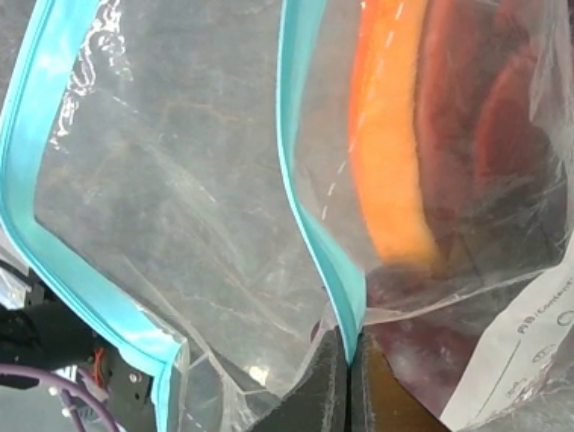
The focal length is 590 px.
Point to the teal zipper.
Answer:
[44,96]

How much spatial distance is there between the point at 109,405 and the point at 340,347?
50.6 cm

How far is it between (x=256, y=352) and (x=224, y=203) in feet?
0.38

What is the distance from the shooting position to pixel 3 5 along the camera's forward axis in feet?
2.11

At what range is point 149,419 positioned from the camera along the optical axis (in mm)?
539

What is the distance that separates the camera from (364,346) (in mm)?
128

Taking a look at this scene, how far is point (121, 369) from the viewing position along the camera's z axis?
553 millimetres

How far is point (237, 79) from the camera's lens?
45.0 cm

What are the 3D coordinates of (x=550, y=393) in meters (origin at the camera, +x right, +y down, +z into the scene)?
(0.150, 0.101, 0.316)

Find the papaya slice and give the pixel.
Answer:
[393,96]

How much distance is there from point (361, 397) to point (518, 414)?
27.3 centimetres

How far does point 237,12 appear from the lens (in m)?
0.45

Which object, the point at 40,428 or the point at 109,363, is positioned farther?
the point at 40,428

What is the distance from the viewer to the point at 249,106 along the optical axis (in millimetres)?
444

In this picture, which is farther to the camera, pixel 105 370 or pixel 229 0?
pixel 105 370

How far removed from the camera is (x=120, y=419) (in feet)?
1.87

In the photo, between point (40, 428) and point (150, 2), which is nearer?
point (150, 2)

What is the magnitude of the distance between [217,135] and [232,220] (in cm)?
6.5

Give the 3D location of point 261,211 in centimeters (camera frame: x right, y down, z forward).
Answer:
(-1.8, -0.3, 44.4)

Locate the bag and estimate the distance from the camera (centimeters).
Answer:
(180,172), 49.7 centimeters
